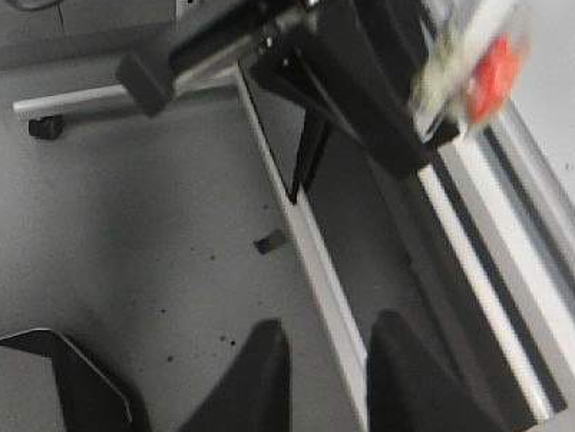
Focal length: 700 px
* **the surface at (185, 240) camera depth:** 126.2 cm
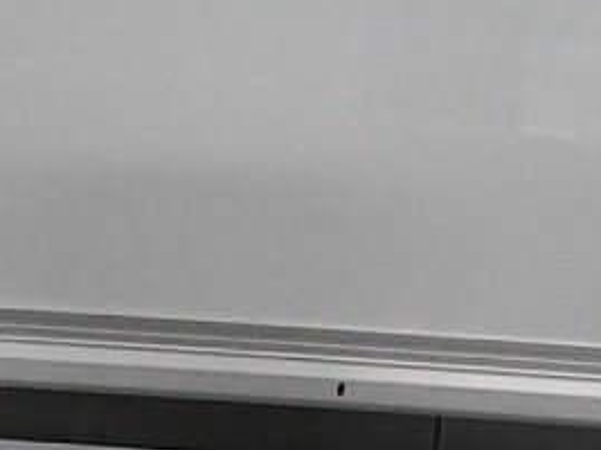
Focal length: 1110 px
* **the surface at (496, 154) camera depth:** 19.5 cm
